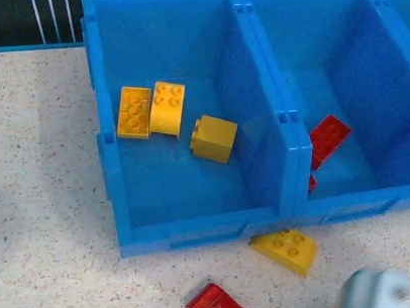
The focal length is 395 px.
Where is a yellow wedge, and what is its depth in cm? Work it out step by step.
Position in the image: (285, 250)
Endpoints: (264, 235), (313, 260)
Span in pixels = √((313 − 264)² + (260 − 235)²) = 55 px
Real span ≈ 5.3 cm
Depth = focal length × real span ÷ span in pixels = 395 × 5.3 ÷ 55 = 38.1 cm
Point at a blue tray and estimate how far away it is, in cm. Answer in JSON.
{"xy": [178, 237], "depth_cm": 33.3}
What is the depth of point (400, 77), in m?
0.386
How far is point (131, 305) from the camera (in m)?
0.355
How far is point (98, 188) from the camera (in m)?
0.403
